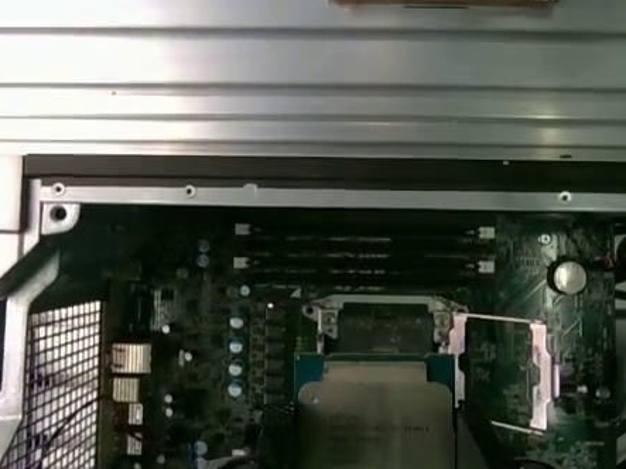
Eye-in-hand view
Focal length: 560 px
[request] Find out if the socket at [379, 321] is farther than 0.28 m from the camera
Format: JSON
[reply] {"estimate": true}
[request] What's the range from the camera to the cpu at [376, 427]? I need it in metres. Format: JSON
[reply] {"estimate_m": 0.154}
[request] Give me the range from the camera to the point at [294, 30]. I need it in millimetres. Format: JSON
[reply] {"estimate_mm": 382}
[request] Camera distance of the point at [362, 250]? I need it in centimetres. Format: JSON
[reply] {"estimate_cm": 35.1}
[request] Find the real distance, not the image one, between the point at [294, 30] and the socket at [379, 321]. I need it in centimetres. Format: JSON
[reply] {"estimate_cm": 20.5}
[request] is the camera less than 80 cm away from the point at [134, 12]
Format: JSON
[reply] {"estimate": true}
